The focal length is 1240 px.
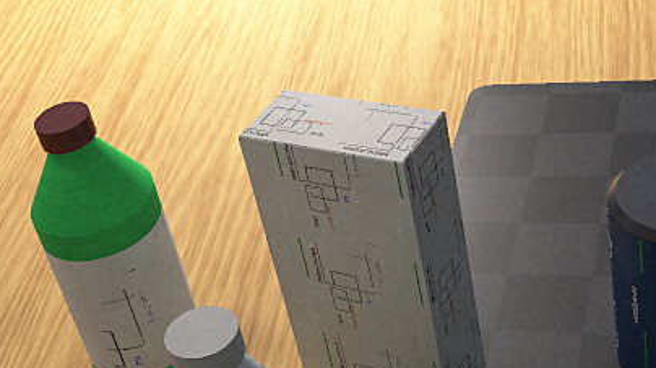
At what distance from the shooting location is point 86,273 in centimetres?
65.2

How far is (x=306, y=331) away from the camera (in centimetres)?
64.1

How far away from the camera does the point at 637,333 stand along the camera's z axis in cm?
60.9

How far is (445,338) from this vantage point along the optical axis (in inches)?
23.63

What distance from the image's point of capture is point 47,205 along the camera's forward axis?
643mm

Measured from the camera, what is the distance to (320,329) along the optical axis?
0.633 meters

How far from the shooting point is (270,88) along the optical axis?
0.959 metres

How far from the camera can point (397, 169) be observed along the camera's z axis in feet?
1.758

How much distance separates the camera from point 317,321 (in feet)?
2.068
